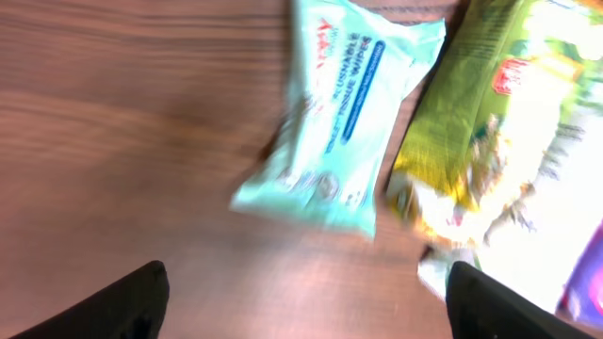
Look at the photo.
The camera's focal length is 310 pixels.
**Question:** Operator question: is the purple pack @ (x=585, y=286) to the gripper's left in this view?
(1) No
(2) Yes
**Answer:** 1

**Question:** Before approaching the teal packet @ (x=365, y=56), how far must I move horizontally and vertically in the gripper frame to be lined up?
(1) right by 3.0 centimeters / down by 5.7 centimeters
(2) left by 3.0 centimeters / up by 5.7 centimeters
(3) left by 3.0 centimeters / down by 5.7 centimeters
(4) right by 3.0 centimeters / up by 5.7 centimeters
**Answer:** 4

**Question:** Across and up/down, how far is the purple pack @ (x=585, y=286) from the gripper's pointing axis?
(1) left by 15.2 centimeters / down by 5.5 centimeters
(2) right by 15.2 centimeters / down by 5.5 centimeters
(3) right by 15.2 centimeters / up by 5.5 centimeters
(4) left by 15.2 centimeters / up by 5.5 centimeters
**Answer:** 2

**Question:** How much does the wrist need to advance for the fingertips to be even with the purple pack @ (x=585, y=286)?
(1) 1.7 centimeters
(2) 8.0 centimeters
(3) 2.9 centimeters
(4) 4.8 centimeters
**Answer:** 4

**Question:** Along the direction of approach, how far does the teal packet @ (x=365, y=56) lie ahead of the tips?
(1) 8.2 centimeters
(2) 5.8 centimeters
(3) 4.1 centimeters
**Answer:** 1

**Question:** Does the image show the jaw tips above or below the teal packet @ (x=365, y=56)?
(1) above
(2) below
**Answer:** 2

